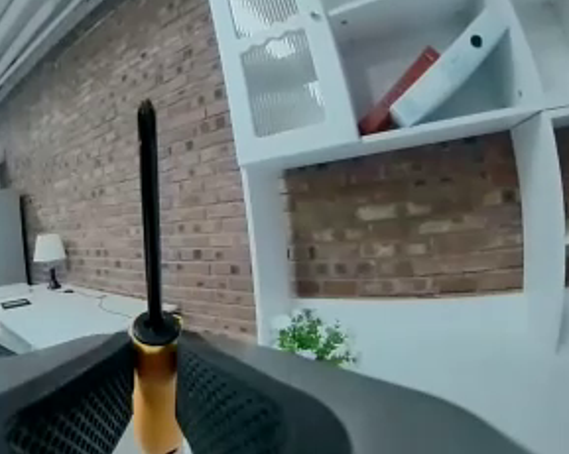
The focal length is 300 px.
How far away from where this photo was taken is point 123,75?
1.28 m

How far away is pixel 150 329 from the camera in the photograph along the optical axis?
101mm

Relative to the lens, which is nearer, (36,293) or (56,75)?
(36,293)

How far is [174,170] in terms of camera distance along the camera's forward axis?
4.050 ft

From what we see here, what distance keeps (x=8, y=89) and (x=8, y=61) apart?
0.68m

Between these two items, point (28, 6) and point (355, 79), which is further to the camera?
point (28, 6)

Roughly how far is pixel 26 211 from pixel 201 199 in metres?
1.78

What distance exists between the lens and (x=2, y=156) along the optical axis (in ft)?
6.20

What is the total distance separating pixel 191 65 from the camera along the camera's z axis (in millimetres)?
1141

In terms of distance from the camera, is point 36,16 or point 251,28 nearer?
point 251,28

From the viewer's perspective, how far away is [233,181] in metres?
1.15

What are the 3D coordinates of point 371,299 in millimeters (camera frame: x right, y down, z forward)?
(276, 225, 989)

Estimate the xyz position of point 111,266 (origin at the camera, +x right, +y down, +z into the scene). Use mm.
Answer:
(-924, 241, 1440)

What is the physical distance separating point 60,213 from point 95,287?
1.969 feet

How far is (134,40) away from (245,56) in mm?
962

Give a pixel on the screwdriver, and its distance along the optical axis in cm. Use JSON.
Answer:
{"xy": [150, 388], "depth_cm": 10.4}

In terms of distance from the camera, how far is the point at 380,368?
69.6 centimetres

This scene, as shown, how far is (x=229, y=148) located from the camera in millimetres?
1135
